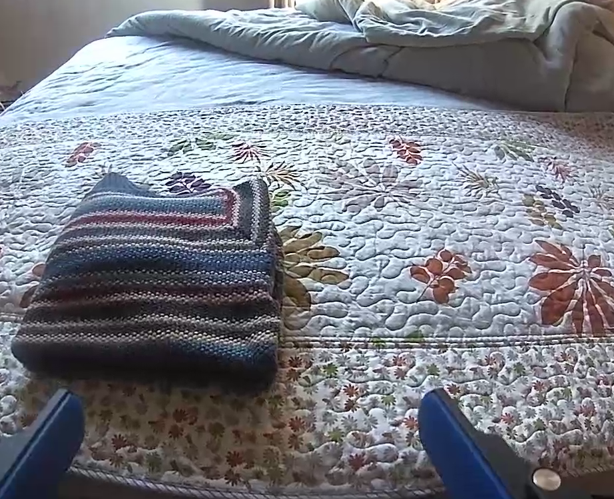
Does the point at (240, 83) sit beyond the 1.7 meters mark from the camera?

No.

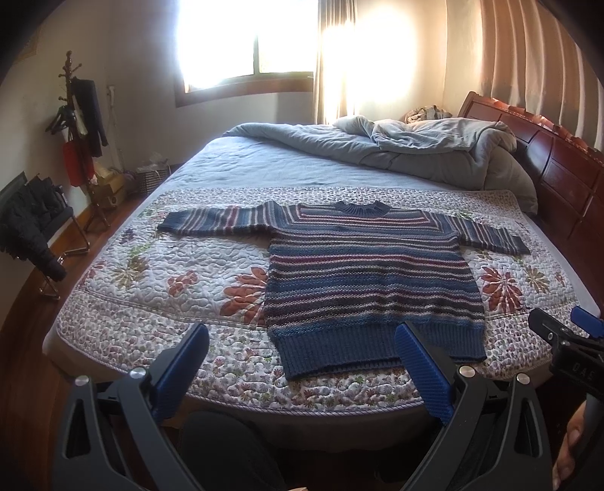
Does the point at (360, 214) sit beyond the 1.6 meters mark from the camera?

No.

